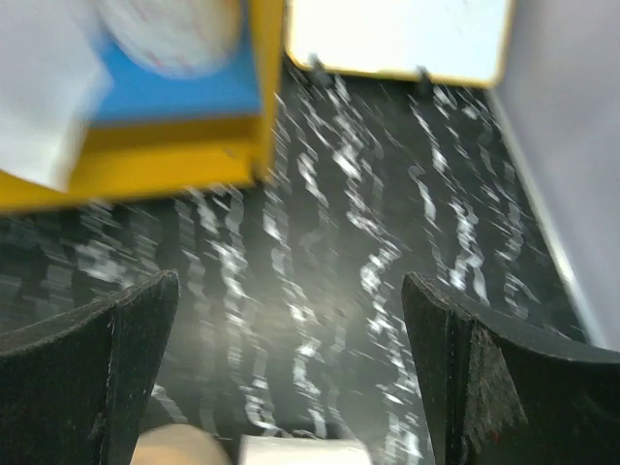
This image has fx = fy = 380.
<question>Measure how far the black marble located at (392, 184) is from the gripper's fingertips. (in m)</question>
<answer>0.355</answer>
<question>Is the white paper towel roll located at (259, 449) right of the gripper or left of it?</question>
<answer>left</answer>
